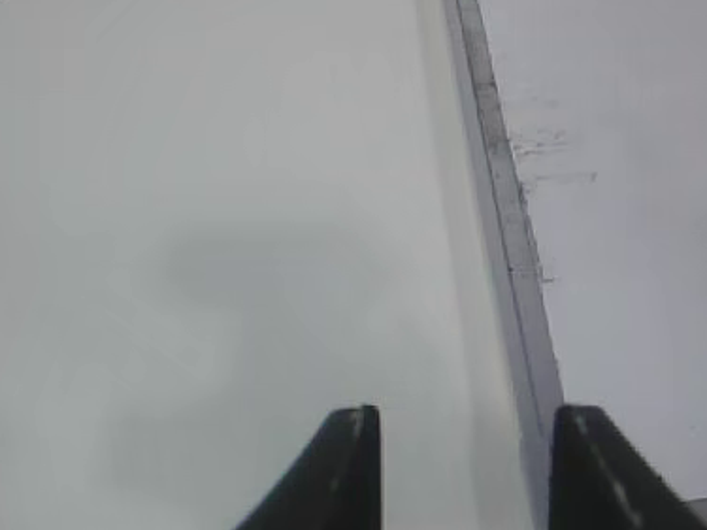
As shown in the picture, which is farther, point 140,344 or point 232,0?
point 232,0

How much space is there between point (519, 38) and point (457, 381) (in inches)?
7.37

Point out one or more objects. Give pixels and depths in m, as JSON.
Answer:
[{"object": "white table", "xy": [129, 185], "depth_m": 0.442}]

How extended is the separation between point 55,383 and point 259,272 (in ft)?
0.293

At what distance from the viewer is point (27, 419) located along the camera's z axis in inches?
14.83

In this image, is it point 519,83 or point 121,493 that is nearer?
point 121,493

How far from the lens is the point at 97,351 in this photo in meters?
0.389

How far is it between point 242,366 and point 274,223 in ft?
0.234

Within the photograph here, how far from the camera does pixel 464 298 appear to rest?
37.0 cm

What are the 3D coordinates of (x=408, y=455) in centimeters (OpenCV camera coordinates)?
(2.0, 6.8, 33.6)

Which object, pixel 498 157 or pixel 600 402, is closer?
pixel 600 402

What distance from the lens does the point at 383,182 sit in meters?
0.415

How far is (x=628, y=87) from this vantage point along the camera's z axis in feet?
1.354

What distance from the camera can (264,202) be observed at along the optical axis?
42.1cm

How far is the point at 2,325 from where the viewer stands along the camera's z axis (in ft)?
1.334

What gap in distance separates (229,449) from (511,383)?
4.21 inches

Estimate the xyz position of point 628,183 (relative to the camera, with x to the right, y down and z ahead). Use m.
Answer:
(0.116, -0.034, 0.380)

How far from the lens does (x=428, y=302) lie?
37.3 centimetres
